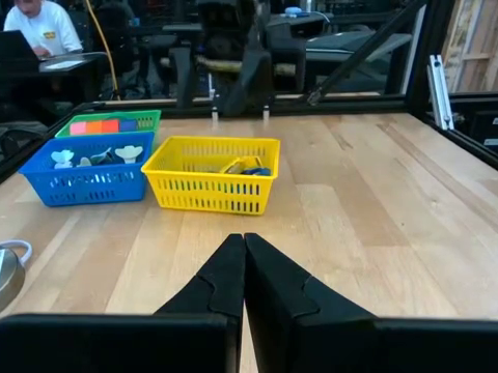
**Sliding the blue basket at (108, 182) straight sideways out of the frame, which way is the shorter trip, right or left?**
left

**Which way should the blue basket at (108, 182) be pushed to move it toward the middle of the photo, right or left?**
right

